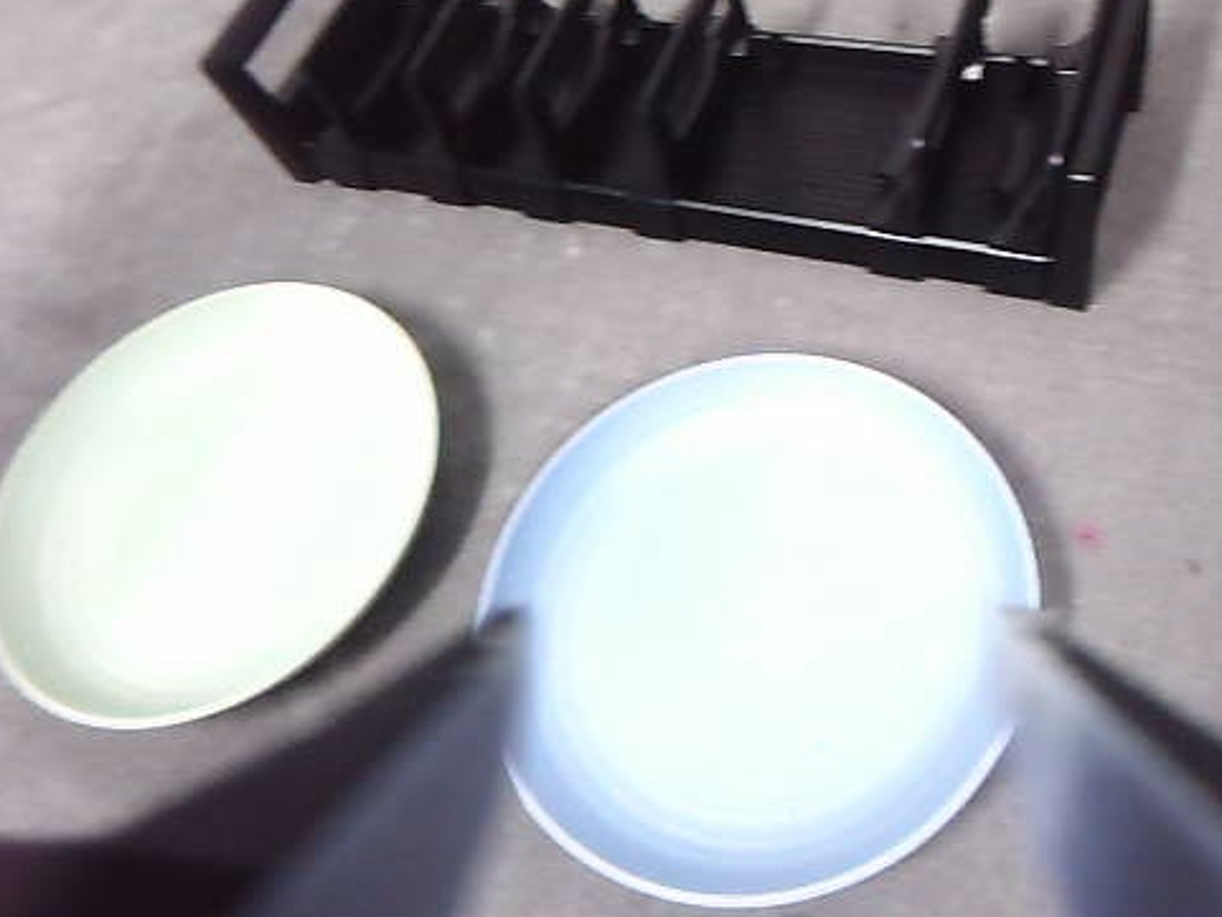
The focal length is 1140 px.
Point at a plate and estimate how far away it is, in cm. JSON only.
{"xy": [758, 575], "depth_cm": 42.8}
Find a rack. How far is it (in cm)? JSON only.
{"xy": [674, 123], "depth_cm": 49.5}
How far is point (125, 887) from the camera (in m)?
0.061
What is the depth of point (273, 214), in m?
0.571
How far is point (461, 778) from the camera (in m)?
0.107
